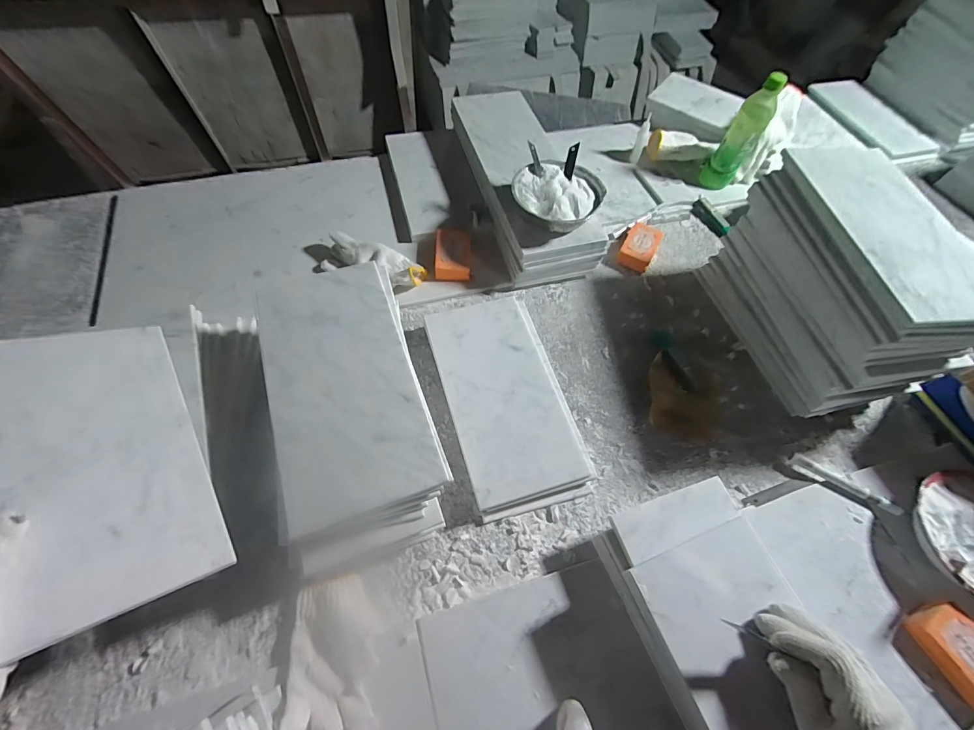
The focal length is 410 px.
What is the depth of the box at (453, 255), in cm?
72.2
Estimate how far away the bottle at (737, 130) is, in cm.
80.7
